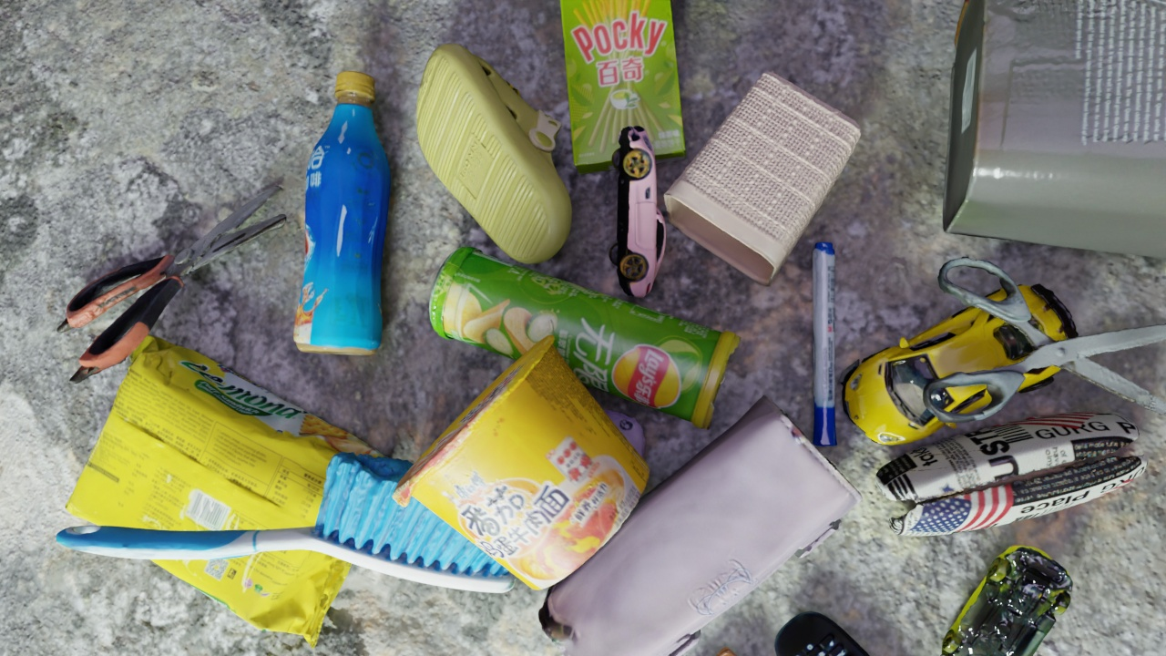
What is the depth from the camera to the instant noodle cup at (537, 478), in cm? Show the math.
Edges: (393, 498), (553, 337)
True span parallel to the image plane: about 14.6 cm
Span in the image = sqrt((553 - 393)^2 + (498 - 337)^2) = 227 px
Focal length: about 840 px
Distance = focal length * true span / span in the image = 840 * 14.6 / 227 = 54.0 cm
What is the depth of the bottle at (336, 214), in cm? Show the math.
Edges: (359, 71), (336, 354)
True span parallel to the image plane: about 22.0 cm
Span in the image = sqrt((359 - 336)^2 + (354 - 71)^2) = 284 px
Distance = focal length * true span / span in the image = 840 * 22.0 / 284 = 65.1 cm
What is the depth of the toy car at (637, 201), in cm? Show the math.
Edges: (642, 126), (635, 297)
True span parallel to the image plane: about 12.3 cm
Span in the image = sqrt((642 - 635)^2 + (297 - 126)^2) = 171 px
Distance = focal length * true span / span in the image = 840 * 12.3 / 171 = 60.4 cm
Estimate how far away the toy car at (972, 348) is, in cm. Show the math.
Edges: (846, 414), (1072, 316)
True span parallel to the image plane: about 16.8 cm
Span in the image = sqrt((1072 - 846)^2 + (414 - 316)^2) = 246 px
Distance = focal length * true span / span in the image = 840 * 16.8 / 246 = 57.4 cm
